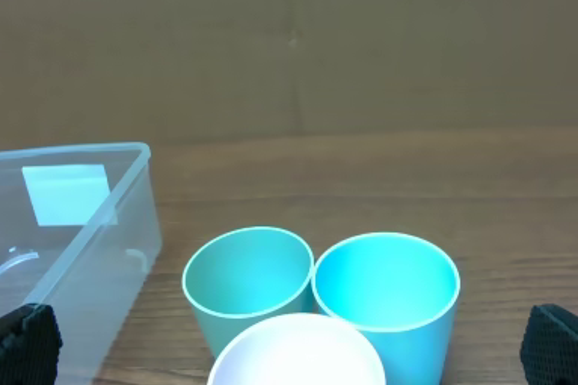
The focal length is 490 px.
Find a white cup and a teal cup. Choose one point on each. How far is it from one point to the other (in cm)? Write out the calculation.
White cup: at (296, 372), depth ≈ 22.3 cm
Teal cup: at (387, 284), depth ≈ 29.6 cm
Offset in the image plane ≈ 6.0 cm
Depth offset = 29.6 − 22.3 = 7.3 cm
Total distance = √(offset in the image plane² + depth offset²) = √(6.0² + 7.3²) = 9.4 cm
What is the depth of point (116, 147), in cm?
42.4
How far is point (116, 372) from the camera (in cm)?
33.1
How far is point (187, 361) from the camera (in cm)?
33.1
